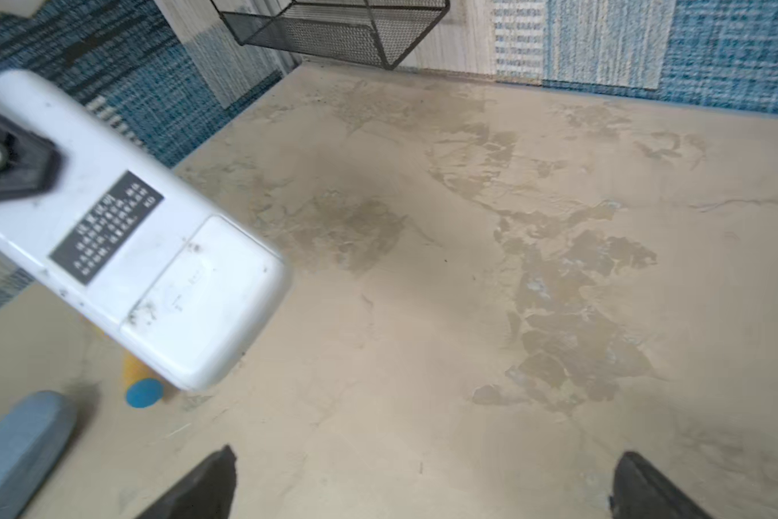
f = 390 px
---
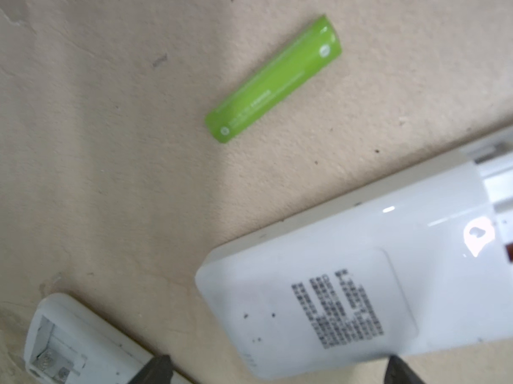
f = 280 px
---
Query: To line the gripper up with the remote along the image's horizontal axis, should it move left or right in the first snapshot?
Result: left
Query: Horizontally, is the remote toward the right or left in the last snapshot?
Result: right
